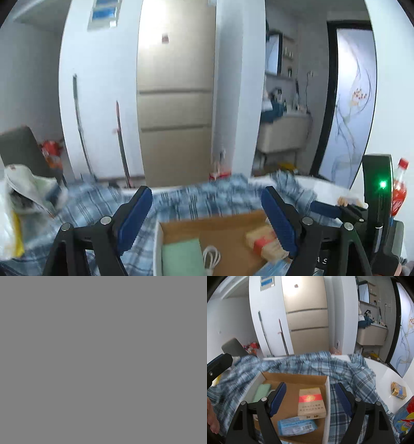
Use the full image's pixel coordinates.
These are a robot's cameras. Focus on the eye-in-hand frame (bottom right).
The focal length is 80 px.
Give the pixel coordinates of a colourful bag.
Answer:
(405, 416)

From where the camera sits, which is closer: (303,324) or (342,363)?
(342,363)

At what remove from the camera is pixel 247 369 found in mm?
313

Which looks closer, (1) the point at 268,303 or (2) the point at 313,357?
(2) the point at 313,357

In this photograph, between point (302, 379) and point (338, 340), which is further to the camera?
point (338, 340)

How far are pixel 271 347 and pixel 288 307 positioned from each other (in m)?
1.104

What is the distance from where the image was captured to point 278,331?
143.4 cm

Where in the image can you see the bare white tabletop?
(388, 374)

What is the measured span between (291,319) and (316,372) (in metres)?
0.868

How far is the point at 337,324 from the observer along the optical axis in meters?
1.228

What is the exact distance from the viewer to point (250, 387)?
19.6cm

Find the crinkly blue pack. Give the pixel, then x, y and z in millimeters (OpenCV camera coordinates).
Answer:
[296,425], at (-29, 132, 123)

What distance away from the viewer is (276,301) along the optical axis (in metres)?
1.054

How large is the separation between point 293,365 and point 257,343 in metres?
3.223

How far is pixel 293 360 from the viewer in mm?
332

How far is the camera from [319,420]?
15.1cm

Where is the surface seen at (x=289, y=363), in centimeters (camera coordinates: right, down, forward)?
(-8.7, 0.5, 32.3)

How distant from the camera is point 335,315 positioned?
4.135 ft

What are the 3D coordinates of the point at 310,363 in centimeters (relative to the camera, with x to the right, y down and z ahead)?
(-0.1, 0.5, 32.6)

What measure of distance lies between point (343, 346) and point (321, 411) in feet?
4.075

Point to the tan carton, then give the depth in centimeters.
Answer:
(311,402), 16.1 centimeters
